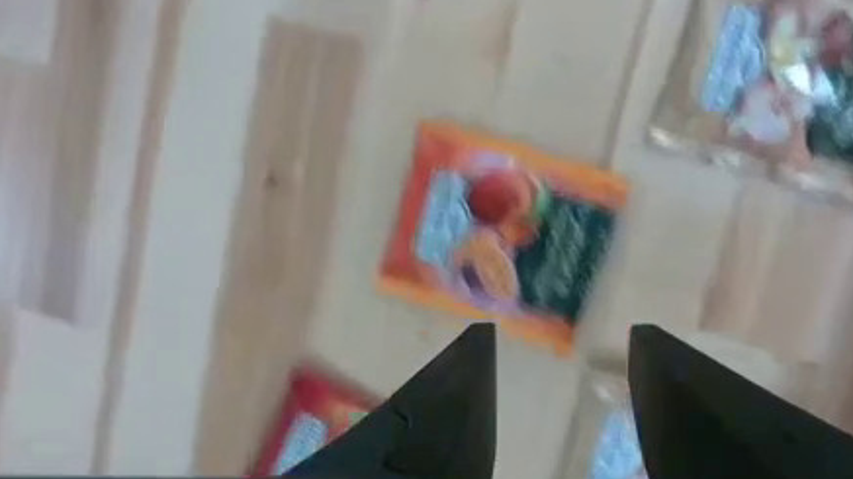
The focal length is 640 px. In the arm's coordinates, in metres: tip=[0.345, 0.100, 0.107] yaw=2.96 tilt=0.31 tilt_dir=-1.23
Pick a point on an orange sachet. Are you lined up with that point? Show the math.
Orange sachet: pixel (501, 262)
Spot straight below the gripper: (587, 262)
Error right in the image ≈ -0.030 m
Error up in the image ≈ -0.001 m
Image right, in the arm's axes = (cos(yaw), sin(yaw)) = (cos(2.96), sin(2.96)) = (-0.984, 0.181)
Image up, in the arm's axes = (-sin(yaw), cos(yaw)) = (-0.181, -0.984)
Move = error right × image right + error up × image up = -0.030 × (-0.984, 0.181) + (-0.001) × (-0.181, -0.984) = (0.030, -0.004) m
Goal = tip + move = (0.345, 0.100) + (0.030, -0.004) = (0.375, 0.096) m
Length of the move = √(0.030² + (-0.004)²) = 0.030 m
Lined up (within 0.02 m)? 0.030 ≥ 0.02, so no
